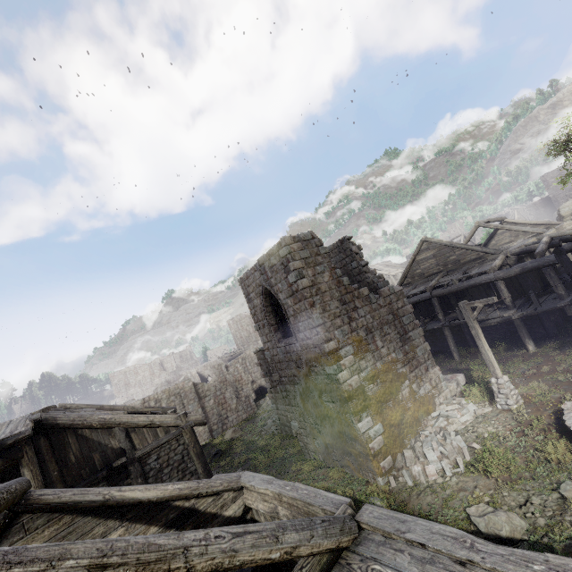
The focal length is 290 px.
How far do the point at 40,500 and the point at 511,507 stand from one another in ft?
38.4

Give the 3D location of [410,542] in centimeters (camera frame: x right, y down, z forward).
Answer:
(181, 372, 416)

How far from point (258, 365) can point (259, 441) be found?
19.1ft

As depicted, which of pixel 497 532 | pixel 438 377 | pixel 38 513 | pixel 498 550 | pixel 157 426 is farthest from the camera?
pixel 438 377

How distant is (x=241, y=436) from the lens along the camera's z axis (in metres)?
24.3

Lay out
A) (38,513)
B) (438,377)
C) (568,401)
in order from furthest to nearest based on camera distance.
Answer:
(438,377) → (568,401) → (38,513)

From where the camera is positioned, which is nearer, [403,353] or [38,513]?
[38,513]

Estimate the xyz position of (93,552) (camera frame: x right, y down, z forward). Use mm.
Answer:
(-1970, 2729, 2926)

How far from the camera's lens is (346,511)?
5.12 meters

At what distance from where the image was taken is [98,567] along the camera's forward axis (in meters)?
2.88

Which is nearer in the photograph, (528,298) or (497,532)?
(497,532)

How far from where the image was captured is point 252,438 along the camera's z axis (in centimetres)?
2303

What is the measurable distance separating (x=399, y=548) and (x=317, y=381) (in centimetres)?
887

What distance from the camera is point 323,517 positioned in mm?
4598

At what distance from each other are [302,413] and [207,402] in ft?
56.3

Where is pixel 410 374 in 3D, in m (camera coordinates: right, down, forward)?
(5.90, 4.21, 13.54)

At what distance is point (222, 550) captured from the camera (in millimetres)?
3520

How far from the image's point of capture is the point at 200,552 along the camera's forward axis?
339cm

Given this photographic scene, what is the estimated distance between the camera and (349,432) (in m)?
12.0

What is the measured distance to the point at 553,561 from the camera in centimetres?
313

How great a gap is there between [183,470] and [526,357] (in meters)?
18.8

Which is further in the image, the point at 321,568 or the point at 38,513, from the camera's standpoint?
the point at 38,513

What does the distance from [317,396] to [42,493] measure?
982 cm
